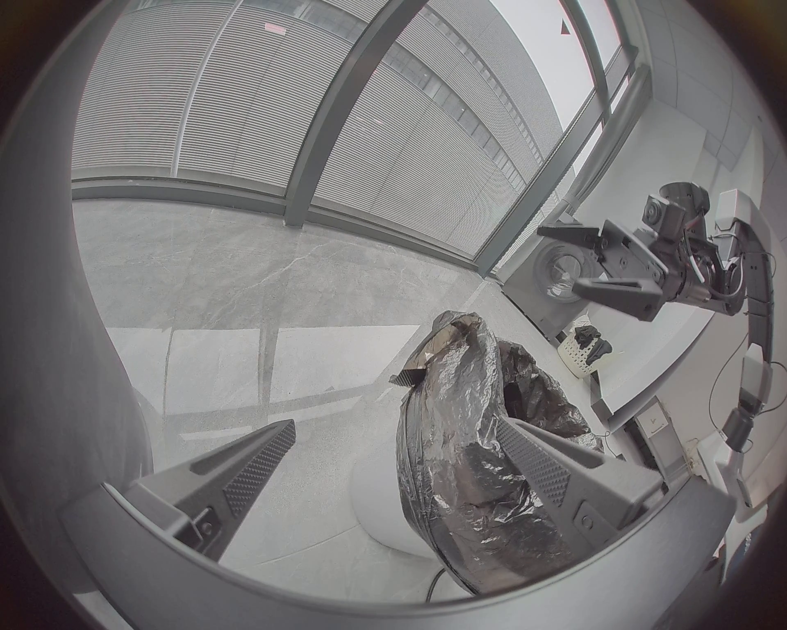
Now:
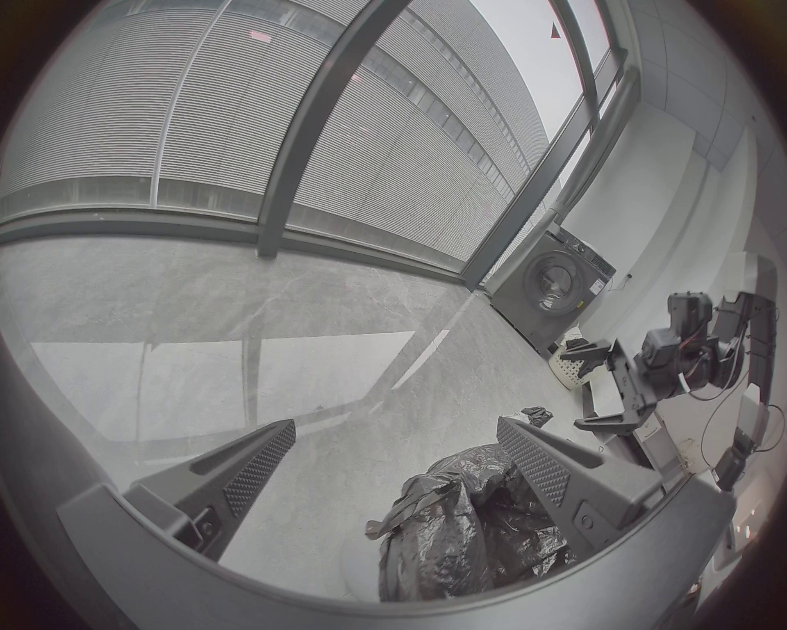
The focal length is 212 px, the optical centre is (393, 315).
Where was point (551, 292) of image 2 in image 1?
[562, 282]
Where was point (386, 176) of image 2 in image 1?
[403, 164]
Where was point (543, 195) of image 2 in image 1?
[553, 187]
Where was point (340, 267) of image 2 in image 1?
[360, 245]
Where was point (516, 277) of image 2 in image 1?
[527, 266]
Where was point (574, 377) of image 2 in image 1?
[582, 365]
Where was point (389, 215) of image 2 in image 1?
[405, 200]
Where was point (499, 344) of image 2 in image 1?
[509, 326]
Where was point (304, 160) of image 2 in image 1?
[331, 145]
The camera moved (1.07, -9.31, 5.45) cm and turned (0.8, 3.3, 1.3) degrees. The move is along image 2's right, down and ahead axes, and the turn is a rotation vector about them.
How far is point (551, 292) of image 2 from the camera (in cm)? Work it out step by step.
Same point in image 1: (562, 282)
Lens distortion: too large to triangulate
Depth ~ 134.6 cm
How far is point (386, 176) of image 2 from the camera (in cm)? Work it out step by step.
Same point in image 1: (403, 164)
Lens distortion: too large to triangulate
Depth ~ 79.7 cm
